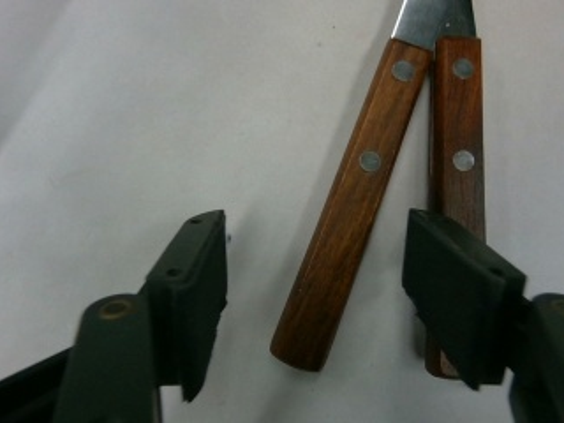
How much jaw opening does the wooden knife handle require? Use a full sentence.
The wooden knife handle is approximately 1.5 cm in width.
How much does the wooden knife handle measure along its longest side? Use a full sentence.
The longest measurement of the wooden knife handle is around 9.9 cm.
Tell me the distance from the viewpoint to the wooden knife handle. Use a full sentence.
From the viewpoint of this photo, the wooden knife handle is 10.9 cm away.
